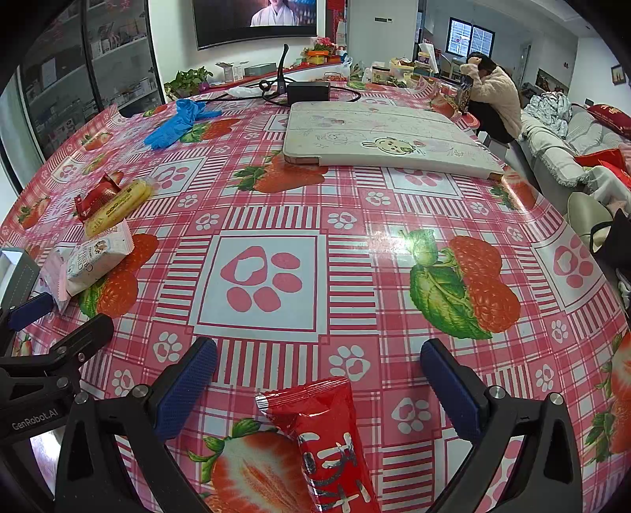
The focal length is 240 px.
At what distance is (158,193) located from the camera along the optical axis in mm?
190

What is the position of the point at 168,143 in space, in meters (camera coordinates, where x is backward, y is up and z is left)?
(-0.252, 0.172, 0.201)

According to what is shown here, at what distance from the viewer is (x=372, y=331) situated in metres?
0.117

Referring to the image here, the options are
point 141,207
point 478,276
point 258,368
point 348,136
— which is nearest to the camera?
point 258,368

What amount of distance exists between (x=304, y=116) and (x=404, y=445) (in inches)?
12.78

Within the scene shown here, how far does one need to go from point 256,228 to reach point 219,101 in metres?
0.413

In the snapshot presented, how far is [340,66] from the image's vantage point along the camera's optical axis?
2.461 m

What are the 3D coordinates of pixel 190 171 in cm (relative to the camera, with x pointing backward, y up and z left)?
(-20.9, 10.0, 12.9)

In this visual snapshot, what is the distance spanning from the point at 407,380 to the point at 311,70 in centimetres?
314.5

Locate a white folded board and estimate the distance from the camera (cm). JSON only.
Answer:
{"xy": [378, 136], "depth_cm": 22.4}

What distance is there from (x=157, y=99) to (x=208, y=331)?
1868 millimetres

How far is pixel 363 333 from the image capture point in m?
0.117

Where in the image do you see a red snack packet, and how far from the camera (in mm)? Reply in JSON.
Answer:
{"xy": [327, 438], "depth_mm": 73}

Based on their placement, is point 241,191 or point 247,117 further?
point 247,117

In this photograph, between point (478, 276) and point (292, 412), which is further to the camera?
point (478, 276)

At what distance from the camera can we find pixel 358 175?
196 millimetres

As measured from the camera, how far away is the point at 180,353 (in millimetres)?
108

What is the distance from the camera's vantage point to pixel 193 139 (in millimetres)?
261

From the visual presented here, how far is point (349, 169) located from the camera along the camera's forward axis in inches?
7.95
